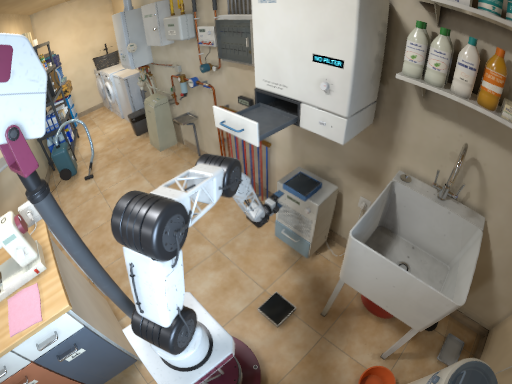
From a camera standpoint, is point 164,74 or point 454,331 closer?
point 454,331

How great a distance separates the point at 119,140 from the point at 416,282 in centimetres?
385.8

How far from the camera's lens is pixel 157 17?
1.983 m

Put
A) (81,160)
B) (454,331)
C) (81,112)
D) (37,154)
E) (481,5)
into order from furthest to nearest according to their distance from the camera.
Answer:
1. (81,112)
2. (81,160)
3. (37,154)
4. (454,331)
5. (481,5)

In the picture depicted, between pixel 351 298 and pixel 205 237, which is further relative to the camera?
pixel 205 237

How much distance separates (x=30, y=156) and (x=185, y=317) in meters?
0.546

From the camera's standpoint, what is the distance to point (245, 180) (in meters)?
0.983

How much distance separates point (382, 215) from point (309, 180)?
0.517 m

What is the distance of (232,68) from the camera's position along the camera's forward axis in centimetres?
187.7

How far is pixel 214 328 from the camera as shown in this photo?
0.884m

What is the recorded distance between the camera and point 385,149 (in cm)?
131.6

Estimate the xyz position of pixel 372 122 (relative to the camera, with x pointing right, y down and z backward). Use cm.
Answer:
(62.2, -37.1, -128.5)

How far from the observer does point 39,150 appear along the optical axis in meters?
2.720

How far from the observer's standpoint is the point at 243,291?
1.729 m

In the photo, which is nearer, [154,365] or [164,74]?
[154,365]

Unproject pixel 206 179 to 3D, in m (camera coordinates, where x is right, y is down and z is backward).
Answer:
(-0.132, -0.033, -0.698)

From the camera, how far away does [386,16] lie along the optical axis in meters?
0.895

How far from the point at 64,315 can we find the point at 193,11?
2.191 metres

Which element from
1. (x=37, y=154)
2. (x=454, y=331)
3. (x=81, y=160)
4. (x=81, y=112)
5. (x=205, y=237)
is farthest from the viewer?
(x=81, y=112)

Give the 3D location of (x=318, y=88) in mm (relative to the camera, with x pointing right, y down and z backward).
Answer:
(269, -446, -1058)

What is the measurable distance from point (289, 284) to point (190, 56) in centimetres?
212.4

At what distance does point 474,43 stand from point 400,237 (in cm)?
107.0

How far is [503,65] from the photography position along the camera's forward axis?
0.557m
